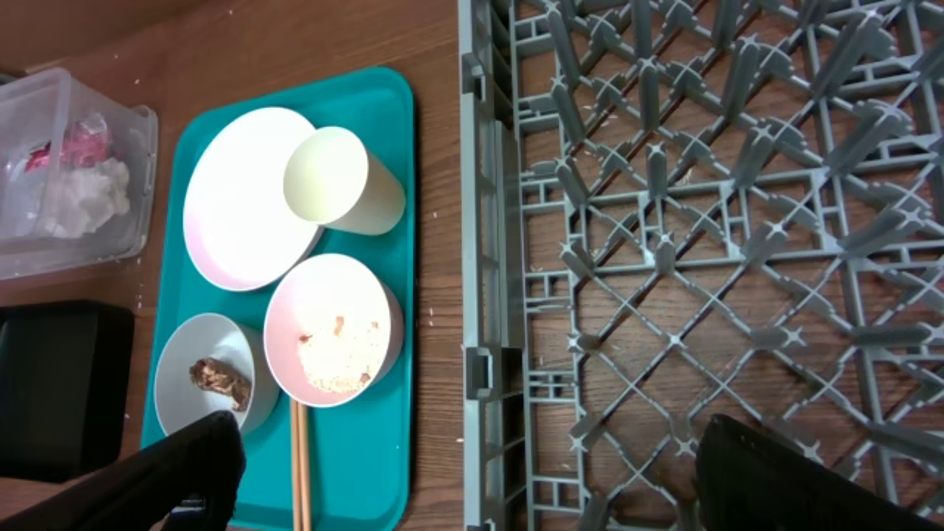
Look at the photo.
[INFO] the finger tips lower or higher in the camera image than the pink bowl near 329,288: Lower.
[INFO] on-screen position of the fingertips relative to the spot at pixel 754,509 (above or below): Above.
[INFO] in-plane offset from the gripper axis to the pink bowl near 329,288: 11.9 cm left and 11.6 cm down.
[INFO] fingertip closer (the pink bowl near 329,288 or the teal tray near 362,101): The pink bowl.
